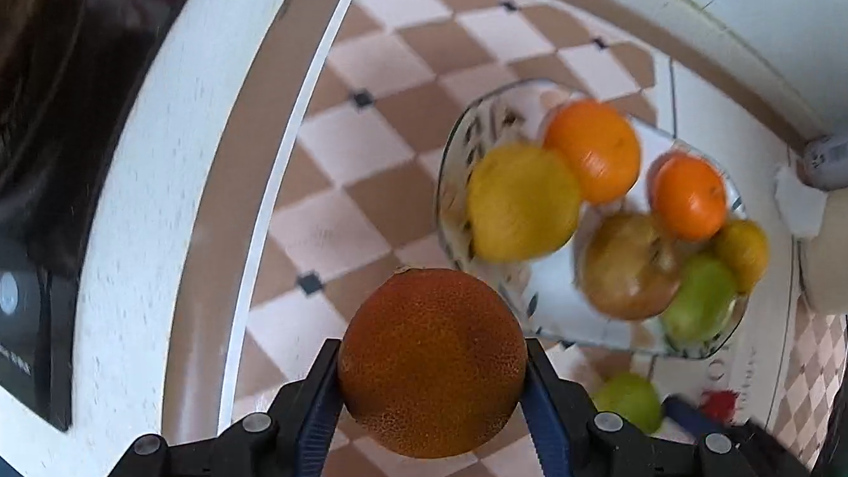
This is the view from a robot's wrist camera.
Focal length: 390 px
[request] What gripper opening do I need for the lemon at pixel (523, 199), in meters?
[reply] About 0.059 m, judging by the image.
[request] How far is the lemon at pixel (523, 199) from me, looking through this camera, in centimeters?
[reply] The depth is 17.7 cm.
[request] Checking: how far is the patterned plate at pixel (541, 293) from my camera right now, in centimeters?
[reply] Its depth is about 23.0 cm.
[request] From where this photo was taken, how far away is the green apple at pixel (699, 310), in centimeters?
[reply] Looks like 20.2 cm.
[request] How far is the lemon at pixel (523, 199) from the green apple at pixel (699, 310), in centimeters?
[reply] About 14.6 cm apart.
